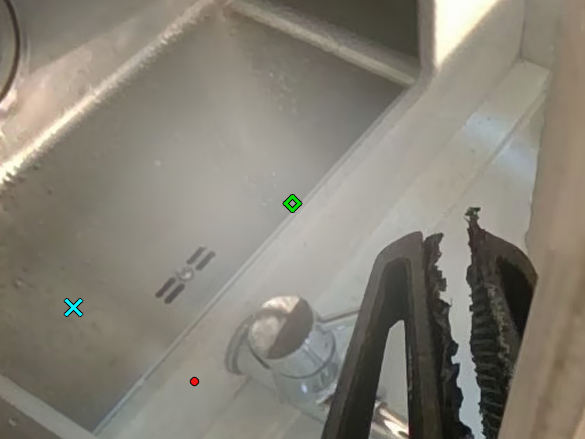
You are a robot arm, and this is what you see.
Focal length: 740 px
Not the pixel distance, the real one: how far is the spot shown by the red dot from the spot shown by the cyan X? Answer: 0.097 metres
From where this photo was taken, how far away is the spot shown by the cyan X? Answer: 0.523 metres
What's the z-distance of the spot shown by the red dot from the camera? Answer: 0.508 metres
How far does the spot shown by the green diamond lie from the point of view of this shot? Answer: 0.557 metres
